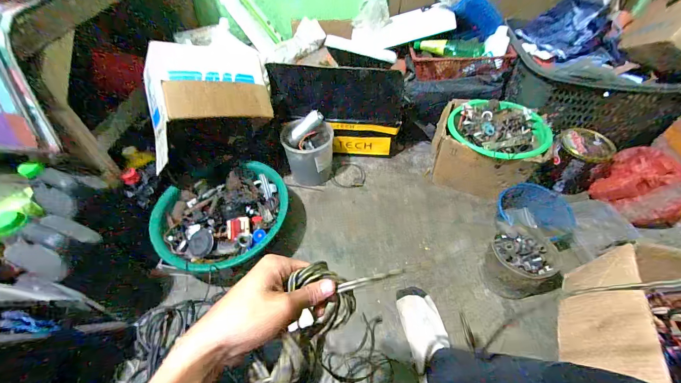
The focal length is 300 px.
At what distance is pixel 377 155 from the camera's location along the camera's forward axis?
113.7cm

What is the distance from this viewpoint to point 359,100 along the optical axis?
1.06 metres

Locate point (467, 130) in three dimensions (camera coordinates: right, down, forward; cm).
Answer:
(37.6, -18.3, 89.8)

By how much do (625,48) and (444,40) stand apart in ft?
1.88

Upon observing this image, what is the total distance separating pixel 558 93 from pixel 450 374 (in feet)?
2.87

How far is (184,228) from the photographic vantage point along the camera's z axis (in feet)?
2.69

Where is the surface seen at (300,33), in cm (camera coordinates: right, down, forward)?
(-14.5, -57.8, 110.4)

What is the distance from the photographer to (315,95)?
101.0 centimetres

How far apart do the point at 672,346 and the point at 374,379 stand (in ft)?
1.91

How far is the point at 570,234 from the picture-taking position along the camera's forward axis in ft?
2.73

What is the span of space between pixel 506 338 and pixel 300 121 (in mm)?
817

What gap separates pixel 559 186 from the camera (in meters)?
0.96

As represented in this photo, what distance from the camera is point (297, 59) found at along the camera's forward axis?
1052mm

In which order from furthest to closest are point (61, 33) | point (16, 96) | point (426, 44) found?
point (426, 44)
point (61, 33)
point (16, 96)

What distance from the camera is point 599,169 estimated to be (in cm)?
90.8

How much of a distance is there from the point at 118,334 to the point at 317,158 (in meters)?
0.70

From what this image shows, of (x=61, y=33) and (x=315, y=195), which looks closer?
(x=61, y=33)

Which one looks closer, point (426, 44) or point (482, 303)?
point (482, 303)

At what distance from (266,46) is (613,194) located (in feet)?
4.04

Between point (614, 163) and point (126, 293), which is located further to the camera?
point (614, 163)

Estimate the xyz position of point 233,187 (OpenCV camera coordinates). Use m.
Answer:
(-0.308, -0.011, 0.867)

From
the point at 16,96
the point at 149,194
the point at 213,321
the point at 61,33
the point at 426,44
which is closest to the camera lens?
the point at 213,321

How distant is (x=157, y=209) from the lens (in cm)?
82.0
